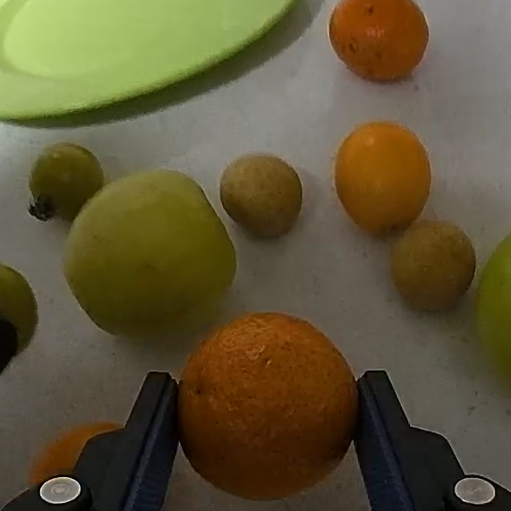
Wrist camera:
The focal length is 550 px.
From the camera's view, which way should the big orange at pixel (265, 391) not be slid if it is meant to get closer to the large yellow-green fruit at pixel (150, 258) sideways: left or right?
Right

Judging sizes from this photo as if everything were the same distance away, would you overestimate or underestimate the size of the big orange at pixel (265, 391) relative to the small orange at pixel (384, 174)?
Overestimate

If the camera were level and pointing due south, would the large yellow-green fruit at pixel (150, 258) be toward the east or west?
East

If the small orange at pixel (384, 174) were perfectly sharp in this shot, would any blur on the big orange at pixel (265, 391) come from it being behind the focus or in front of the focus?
In front of the focus

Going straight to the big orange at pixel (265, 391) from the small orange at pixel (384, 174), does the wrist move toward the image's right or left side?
Left

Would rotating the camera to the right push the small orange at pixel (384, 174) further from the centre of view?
No

